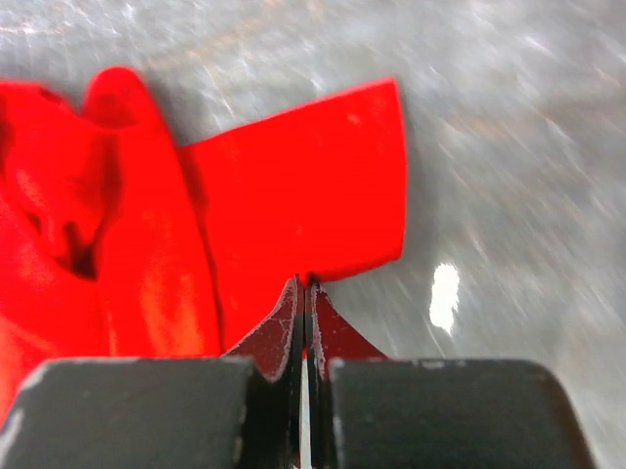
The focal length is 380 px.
<question>Give me the range from the camera to the surface at (399, 78). Give it in centimeters. Return JSON.</question>
<answer>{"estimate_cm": 14.6}</answer>
<question>distance camera the surface at (255, 26)
Give it in centimeters. Return JSON.</question>
<answer>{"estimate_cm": 15.5}</answer>
<question>How far away does the surface at (541, 213) sit from the point where this was shot? Give it in centimeters. Return JSON.</question>
<answer>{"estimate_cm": 14.1}</answer>
<question>Tell me the distance between the camera and the surface at (229, 202). Give it in centimeters. Return JSON.</question>
<answer>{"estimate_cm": 16.1}</answer>
